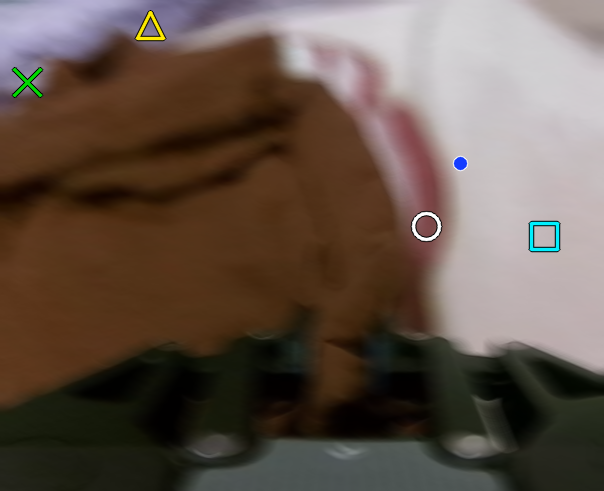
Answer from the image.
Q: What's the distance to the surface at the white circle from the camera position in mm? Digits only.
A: 233
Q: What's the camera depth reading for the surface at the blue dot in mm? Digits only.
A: 265
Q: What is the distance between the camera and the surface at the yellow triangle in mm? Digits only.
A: 595
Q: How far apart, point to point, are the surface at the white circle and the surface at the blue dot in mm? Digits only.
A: 63
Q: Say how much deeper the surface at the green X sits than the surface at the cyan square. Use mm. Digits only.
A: 389
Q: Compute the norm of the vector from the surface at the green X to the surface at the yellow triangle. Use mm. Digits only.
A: 239
